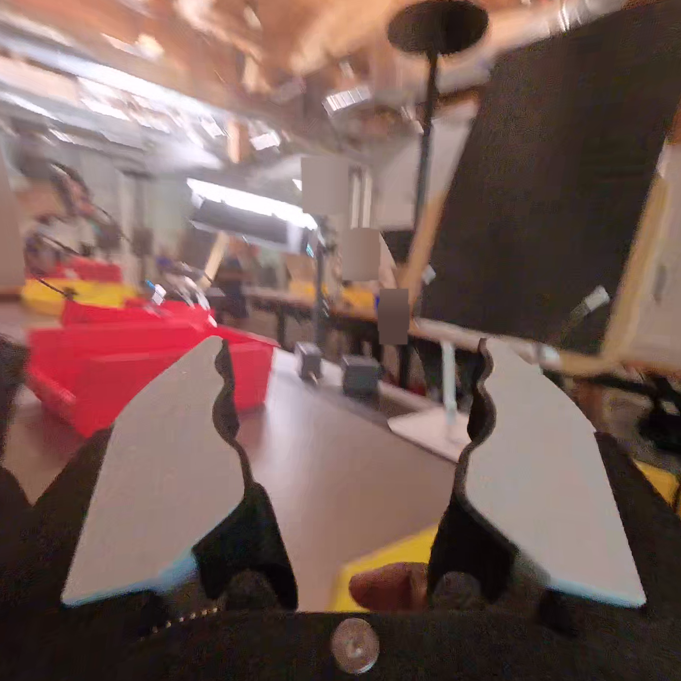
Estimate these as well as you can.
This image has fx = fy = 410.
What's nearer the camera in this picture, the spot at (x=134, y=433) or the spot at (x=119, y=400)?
The spot at (x=134, y=433) is closest.
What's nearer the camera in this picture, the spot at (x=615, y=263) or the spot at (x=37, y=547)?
The spot at (x=37, y=547) is closest.
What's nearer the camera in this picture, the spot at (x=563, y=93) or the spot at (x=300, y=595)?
The spot at (x=300, y=595) is closest.
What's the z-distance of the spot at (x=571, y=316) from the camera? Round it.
Looks like 18 in.
